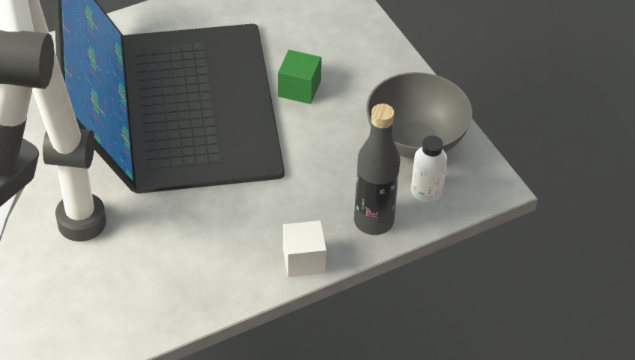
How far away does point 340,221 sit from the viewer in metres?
2.02

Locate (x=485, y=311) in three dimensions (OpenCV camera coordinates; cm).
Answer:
(33.2, 25.9, 269.4)

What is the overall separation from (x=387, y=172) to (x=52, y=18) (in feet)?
5.07

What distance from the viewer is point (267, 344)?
263.3 cm

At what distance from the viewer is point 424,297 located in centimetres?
271.4

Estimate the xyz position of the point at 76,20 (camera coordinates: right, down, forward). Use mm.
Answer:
(-365, -241, 2070)

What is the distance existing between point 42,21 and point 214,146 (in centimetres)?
53.5

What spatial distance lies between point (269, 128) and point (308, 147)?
0.223ft

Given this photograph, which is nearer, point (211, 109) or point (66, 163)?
point (66, 163)

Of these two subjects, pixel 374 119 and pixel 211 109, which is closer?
pixel 374 119

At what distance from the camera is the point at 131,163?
2061mm

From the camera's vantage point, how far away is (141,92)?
2170 mm

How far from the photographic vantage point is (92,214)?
6.485ft

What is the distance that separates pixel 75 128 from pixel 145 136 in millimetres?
291

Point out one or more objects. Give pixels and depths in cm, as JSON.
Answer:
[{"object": "laptop", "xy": [170, 100], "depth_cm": 215.9}, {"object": "block", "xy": [304, 248], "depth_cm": 192.0}]

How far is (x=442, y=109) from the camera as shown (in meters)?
2.15

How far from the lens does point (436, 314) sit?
8.816ft

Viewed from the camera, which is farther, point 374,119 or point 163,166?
point 163,166
